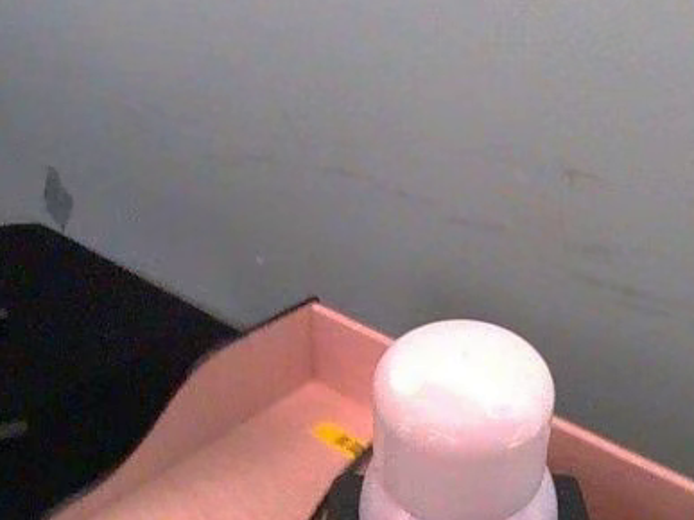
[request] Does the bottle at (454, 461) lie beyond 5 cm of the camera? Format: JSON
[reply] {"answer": true}
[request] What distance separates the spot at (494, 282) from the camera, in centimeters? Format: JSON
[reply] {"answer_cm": 43.8}
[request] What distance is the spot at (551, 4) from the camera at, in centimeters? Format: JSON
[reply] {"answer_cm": 34.8}
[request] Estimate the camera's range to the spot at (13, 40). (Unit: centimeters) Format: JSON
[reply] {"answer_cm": 75.6}
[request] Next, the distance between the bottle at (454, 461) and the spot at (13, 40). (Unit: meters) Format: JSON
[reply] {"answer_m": 0.773}
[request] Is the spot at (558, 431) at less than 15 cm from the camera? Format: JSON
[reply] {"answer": false}
